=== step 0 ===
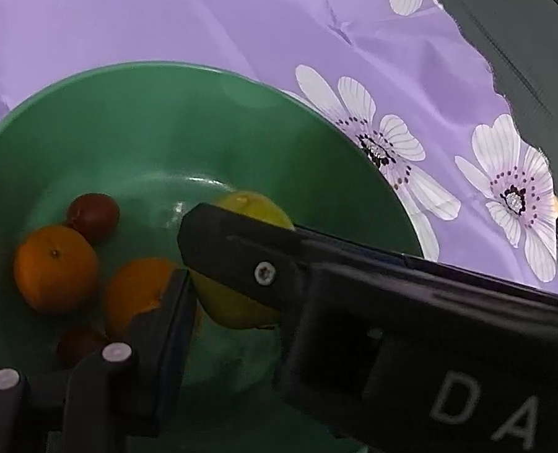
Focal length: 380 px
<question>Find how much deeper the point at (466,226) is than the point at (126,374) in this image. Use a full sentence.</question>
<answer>The extra depth of the point at (466,226) over the point at (126,374) is 12.2 inches.</answer>
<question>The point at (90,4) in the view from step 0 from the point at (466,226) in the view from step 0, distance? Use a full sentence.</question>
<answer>Measured point to point, the point at (90,4) in the view from step 0 and the point at (466,226) in the view from step 0 are 17.8 inches apart.</answer>
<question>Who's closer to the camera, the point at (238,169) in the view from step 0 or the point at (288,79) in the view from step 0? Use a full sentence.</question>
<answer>Between the point at (238,169) in the view from step 0 and the point at (288,79) in the view from step 0, the one that comes first in depth is the point at (238,169) in the view from step 0.</answer>
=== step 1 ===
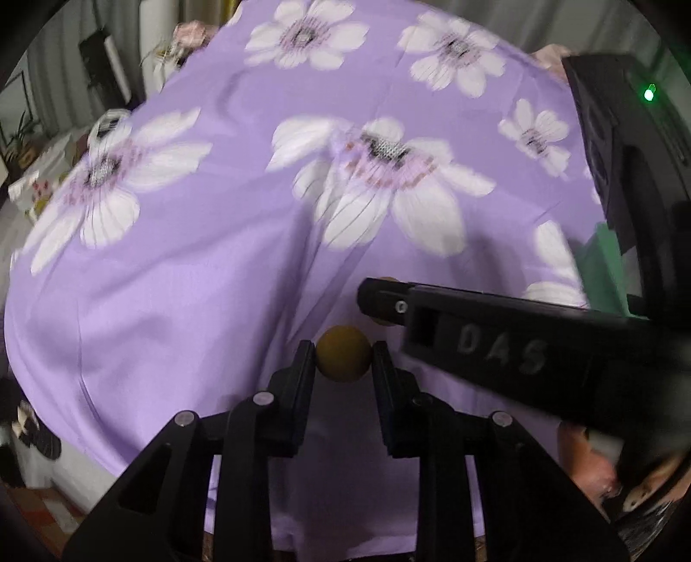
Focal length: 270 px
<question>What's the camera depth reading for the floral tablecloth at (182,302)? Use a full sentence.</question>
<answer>The floral tablecloth at (182,302) appears at a camera distance of 5.3 inches.</answer>
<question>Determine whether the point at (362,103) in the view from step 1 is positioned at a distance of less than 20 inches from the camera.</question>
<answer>Yes.</answer>
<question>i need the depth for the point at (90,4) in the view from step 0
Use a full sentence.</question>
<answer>The distance from the camera to the point at (90,4) in the view from step 0 is 11.4 inches.</answer>
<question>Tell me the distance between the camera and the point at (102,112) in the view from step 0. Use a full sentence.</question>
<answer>The depth of the point at (102,112) in the view from step 0 is 6.7 inches.</answer>
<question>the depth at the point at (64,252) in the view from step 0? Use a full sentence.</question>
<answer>The camera sees the point at (64,252) in the view from step 0 at a depth of 5.7 inches.</answer>
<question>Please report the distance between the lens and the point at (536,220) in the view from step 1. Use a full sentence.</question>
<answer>The scene depth at the point at (536,220) in the view from step 1 is 9.1 inches.</answer>
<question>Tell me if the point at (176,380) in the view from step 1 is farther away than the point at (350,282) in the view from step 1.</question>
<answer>No.</answer>
